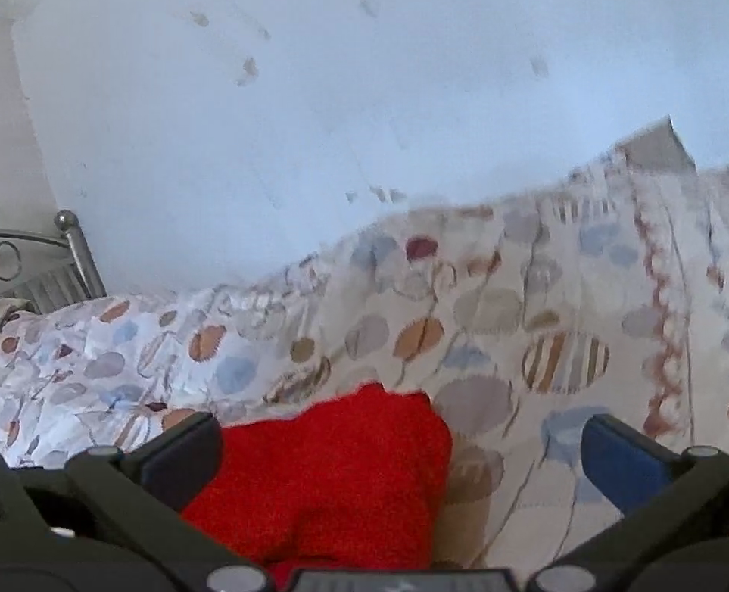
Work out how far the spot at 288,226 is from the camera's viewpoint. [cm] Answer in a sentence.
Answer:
The distance between the lens and the spot at 288,226 is 168.2 cm.
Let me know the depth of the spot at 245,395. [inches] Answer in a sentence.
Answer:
The spot at 245,395 lies at roughly 25.8 in from the camera.
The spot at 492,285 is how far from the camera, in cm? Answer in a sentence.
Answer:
From the viewpoint of this photo, the spot at 492,285 is 60.9 cm away.
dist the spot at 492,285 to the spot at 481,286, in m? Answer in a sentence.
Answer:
From the spot at 492,285 to the spot at 481,286 it is 0.013 m.
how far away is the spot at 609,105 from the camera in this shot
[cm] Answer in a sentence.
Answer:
In this image, the depth of the spot at 609,105 is roughly 128.6 cm.
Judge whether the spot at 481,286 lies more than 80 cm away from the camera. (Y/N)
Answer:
N
